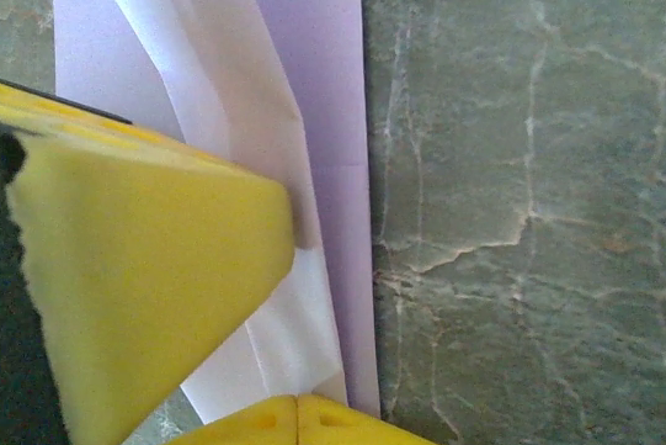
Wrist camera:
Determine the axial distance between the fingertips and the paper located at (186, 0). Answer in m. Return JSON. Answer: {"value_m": 0.040}
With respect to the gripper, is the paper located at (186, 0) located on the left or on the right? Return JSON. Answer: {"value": "left"}
